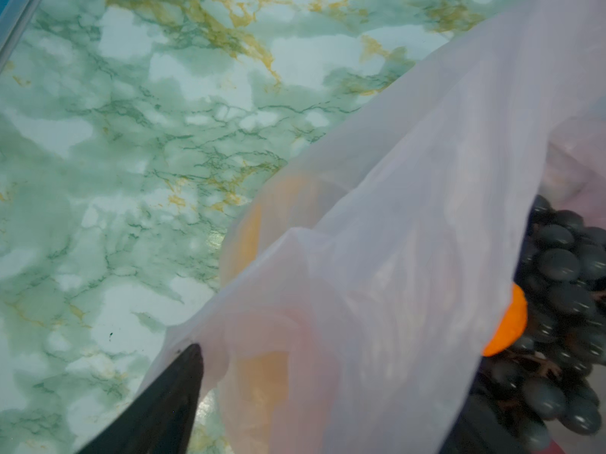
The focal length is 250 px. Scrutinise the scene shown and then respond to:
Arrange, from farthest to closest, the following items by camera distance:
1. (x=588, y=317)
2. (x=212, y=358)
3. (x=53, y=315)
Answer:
(x=53, y=315) > (x=588, y=317) > (x=212, y=358)

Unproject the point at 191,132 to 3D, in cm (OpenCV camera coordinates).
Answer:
(-8.4, -6.7, 18.5)

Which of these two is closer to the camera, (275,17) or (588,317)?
(588,317)

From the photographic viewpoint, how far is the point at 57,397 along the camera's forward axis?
16.8 cm

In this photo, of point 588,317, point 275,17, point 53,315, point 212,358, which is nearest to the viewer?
point 212,358

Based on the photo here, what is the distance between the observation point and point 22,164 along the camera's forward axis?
0.176m

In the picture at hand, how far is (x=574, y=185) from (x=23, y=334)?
40.2cm

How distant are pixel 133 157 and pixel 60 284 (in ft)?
0.311

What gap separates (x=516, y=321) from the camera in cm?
15.2

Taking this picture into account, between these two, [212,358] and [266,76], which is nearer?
[212,358]

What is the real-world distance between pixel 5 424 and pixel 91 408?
5.2cm

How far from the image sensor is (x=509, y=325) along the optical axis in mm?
152

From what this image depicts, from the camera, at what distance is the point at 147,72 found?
0.612 ft

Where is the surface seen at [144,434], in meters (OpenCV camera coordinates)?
(-0.037, 0.046, 0.062)

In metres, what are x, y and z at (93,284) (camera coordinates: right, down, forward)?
(-0.144, 0.037, 0.174)

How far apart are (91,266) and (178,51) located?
0.162 m

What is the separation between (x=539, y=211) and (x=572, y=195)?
1.71 inches

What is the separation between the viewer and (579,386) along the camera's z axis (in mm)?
152

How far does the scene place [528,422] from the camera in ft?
0.498

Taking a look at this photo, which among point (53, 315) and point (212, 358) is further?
point (53, 315)

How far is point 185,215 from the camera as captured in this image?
18.1cm

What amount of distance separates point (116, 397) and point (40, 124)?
0.188 m

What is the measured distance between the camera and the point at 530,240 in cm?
17.7
